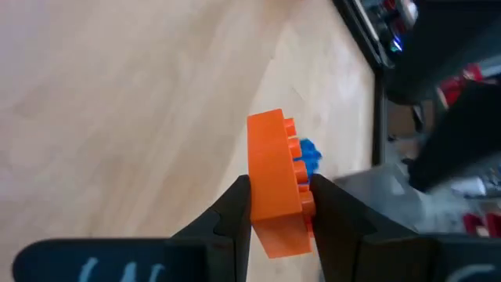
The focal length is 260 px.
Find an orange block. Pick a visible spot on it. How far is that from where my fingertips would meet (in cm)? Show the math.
Where the fingertips would meet: at (276, 186), depth ≈ 10.9 cm
Orange block: at (275, 182), depth ≈ 9.9 cm
Ahead = object depth − fingertip depth = 9.9 − 10.9 = -1.0 cm
Right of the fingertips ≈ -0.1 cm
Down from the fingertips ≈ -0.3 cm
Total distance = √(ahead² + right² + down²) = √((-1.0)² + (-0.1)² + (-0.3)²) = 1.0 cm
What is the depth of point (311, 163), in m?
0.293
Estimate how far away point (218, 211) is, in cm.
7.3
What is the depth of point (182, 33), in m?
0.225
